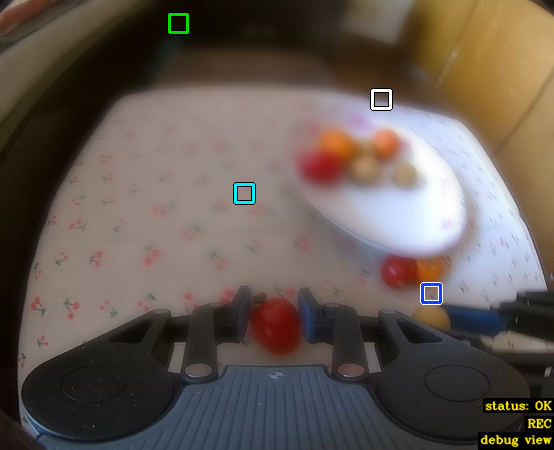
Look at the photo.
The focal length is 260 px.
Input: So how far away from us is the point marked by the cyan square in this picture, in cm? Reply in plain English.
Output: It's roughly 21.8 cm from the lens.
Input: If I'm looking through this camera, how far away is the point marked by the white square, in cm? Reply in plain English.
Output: Depth: 84.4 cm.
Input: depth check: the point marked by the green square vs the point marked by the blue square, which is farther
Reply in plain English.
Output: My answer is the point marked by the green square.
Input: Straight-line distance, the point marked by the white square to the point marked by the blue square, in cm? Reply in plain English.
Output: Just about 90.8 cm.
